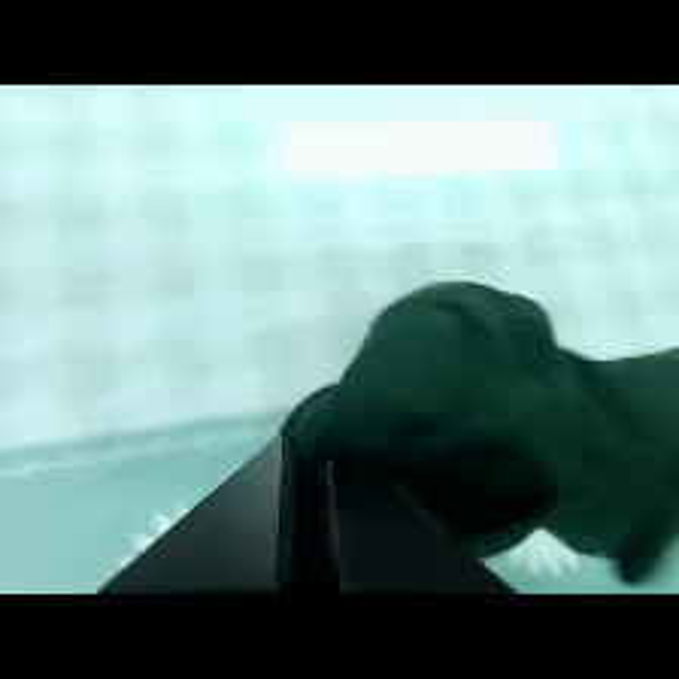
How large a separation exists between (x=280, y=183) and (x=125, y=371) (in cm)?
25.0

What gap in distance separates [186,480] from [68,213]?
265mm

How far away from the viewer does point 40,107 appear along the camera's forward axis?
2.265 feet

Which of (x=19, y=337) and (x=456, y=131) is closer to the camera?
(x=19, y=337)

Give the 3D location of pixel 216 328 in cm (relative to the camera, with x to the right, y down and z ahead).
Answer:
(-8.8, -2.0, 64.2)

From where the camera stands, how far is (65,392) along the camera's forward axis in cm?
58.5

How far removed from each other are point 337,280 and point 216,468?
217 mm

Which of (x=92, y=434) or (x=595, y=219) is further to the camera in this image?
(x=595, y=219)

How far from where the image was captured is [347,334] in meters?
0.674

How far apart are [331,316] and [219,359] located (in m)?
0.115

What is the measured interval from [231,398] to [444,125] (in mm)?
407

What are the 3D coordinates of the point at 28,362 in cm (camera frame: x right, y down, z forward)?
(-23.2, 0.9, 58.7)

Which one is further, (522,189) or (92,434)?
(522,189)

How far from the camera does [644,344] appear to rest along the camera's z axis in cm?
76.7

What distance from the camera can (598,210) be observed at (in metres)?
0.819

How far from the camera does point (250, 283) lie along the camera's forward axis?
66.9 centimetres

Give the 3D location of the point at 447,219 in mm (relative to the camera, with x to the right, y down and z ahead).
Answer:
(136, -137, 758)

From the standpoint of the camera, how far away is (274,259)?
27.00 inches

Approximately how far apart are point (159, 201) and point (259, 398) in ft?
0.696

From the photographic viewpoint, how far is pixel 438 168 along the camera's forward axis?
0.782m

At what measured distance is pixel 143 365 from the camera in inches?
24.08
